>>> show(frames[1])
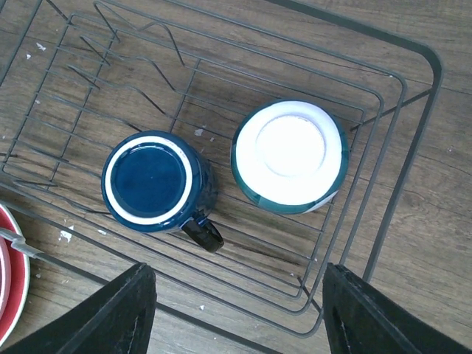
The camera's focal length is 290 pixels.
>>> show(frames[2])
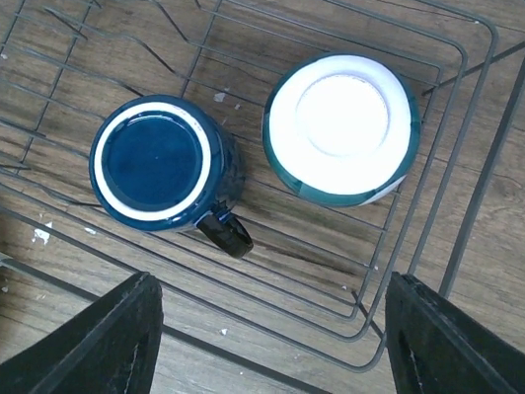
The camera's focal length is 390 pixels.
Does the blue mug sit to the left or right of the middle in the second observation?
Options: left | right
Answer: left
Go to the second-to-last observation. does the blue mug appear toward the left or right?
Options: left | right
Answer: left
